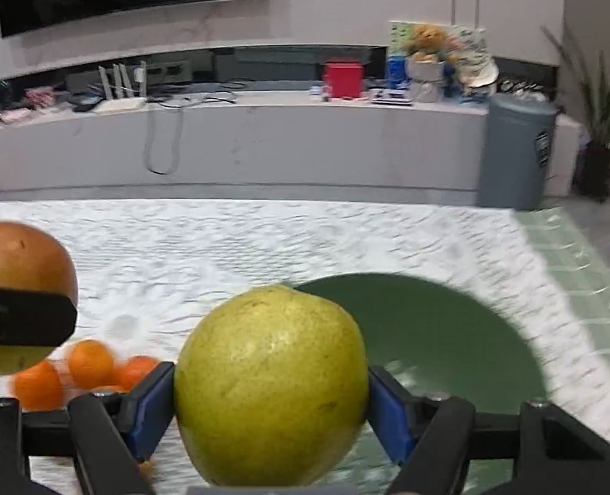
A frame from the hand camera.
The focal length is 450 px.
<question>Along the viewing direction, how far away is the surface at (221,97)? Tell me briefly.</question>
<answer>Roughly 172 cm.</answer>
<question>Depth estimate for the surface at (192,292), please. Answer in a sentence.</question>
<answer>The surface at (192,292) sits about 46 cm away.</answer>
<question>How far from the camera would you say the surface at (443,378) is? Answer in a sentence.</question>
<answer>I'd estimate 34 cm.</answer>
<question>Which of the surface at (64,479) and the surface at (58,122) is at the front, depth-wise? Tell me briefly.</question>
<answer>The surface at (64,479), I think.</answer>
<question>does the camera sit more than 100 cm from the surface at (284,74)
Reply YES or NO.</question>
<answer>YES</answer>
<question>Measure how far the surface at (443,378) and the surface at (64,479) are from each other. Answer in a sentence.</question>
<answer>I get 29 cm.</answer>
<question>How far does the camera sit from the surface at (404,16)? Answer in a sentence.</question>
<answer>Its depth is about 164 cm.</answer>
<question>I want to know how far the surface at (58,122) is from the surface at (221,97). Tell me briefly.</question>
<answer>Around 68 cm, point to point.</answer>
